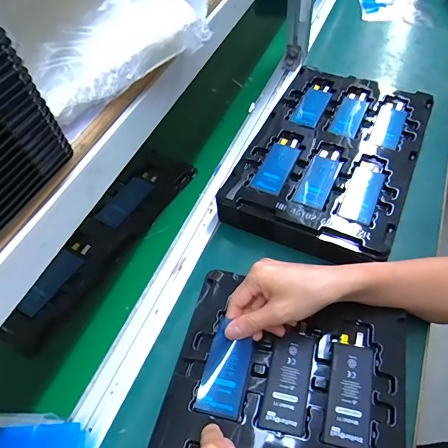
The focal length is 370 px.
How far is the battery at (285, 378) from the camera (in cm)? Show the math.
Edge pixels: (299, 333), (278, 432)
Physical span ≈ 10.2 cm
Apparent span = √((299 - 278)² + (432 - 333)²) = 101 px
Depth = focal length × physical span / apparent span = 370 × 10.2 / 101 = 37.4 cm
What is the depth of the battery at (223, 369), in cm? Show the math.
Edge pixels: (228, 319), (201, 412)
Physical span ≈ 9.8 cm
Apparent span = √((228 - 201)² + (412 - 319)²) = 97 px
Depth = focal length × physical span / apparent span = 370 × 9.8 / 97 = 37.4 cm
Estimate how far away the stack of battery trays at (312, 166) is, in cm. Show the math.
Edge pixels: (351, 77), (301, 252)
Physical span ≈ 28.0 cm
Apparent span = √((351 - 301)² + (252 - 77)²) = 182 px
Depth = focal length × physical span / apparent span = 370 × 28.0 / 182 = 56.9 cm
